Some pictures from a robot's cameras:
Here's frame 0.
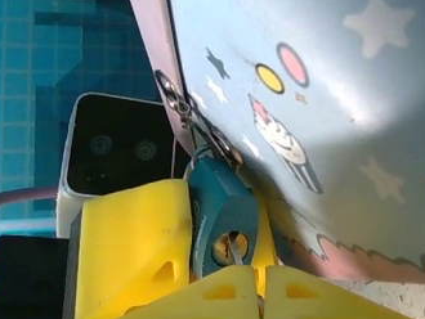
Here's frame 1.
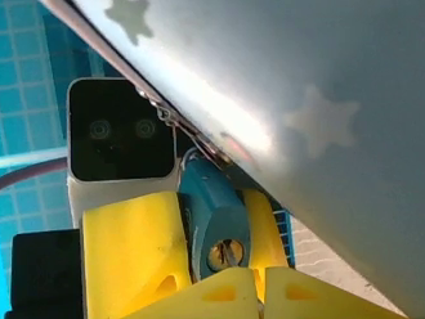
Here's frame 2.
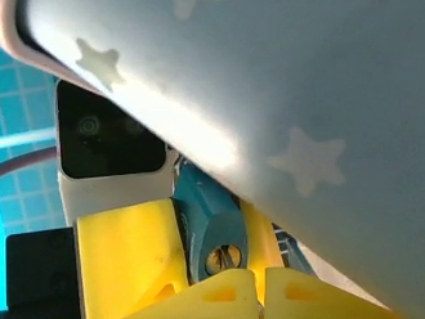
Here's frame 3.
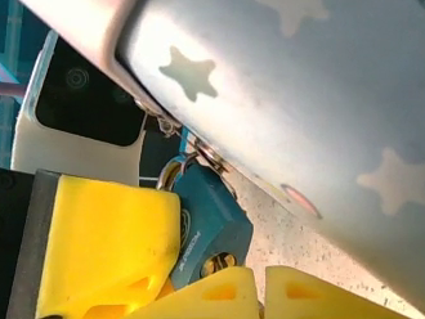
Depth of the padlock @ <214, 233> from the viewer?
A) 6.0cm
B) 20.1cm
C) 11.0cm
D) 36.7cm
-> C
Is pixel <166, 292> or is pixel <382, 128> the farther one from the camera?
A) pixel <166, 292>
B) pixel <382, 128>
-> A
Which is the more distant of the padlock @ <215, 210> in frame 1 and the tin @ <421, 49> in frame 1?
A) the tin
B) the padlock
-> B
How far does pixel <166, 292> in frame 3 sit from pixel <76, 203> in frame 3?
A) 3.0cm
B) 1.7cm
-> A
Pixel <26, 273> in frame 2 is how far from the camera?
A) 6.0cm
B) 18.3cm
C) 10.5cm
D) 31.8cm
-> B
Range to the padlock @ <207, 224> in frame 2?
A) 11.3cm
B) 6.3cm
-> A
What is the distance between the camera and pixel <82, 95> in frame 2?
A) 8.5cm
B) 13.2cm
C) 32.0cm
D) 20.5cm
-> D
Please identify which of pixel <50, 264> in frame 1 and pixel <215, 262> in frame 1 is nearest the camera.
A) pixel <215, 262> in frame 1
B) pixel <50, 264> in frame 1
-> A
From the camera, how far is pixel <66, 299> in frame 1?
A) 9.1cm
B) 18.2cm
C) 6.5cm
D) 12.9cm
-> B
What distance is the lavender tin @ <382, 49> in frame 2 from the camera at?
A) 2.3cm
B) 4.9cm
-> B
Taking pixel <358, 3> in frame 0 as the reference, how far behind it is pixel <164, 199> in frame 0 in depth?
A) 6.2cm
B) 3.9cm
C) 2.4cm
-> A
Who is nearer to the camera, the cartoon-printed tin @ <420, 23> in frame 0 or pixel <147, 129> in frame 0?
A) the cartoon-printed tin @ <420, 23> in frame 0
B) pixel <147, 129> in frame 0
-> A
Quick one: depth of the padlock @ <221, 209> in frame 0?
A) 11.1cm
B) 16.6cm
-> A
